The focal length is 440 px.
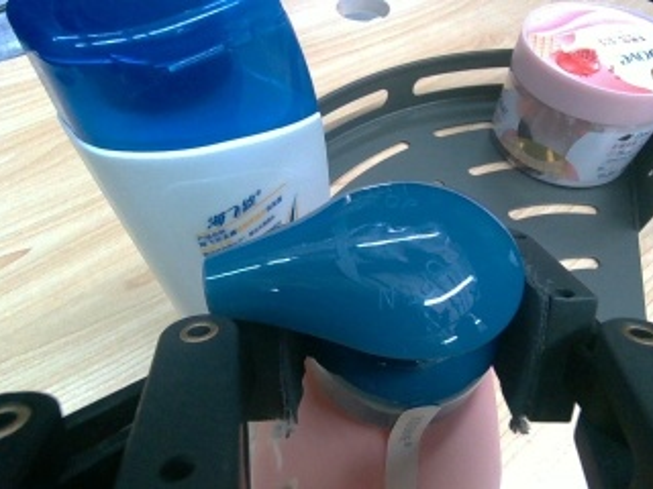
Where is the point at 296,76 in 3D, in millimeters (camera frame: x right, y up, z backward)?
(-6, 37, -98)

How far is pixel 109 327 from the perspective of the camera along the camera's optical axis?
22.1 centimetres

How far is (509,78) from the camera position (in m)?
0.263

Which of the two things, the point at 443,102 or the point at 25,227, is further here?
the point at 443,102

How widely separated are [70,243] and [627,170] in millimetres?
340

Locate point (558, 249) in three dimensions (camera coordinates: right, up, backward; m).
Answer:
(0.131, -0.003, -0.243)

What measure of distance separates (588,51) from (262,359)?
253mm

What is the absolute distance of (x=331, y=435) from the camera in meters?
0.082

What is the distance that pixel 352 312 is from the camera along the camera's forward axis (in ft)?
0.228

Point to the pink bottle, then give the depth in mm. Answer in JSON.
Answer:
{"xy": [380, 437], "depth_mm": 78}

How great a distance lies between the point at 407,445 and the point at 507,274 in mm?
35

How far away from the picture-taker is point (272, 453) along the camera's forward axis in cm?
9.3

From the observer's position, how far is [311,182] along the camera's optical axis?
0.397 feet

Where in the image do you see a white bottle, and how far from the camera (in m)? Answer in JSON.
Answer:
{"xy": [196, 153], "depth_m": 0.087}

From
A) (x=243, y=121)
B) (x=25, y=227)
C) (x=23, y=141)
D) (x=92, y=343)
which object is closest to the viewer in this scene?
(x=243, y=121)

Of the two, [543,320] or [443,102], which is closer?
[543,320]

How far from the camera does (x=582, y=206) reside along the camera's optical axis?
26.1 cm

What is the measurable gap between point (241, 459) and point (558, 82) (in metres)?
0.244

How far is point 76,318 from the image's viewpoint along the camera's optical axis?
8.84 inches
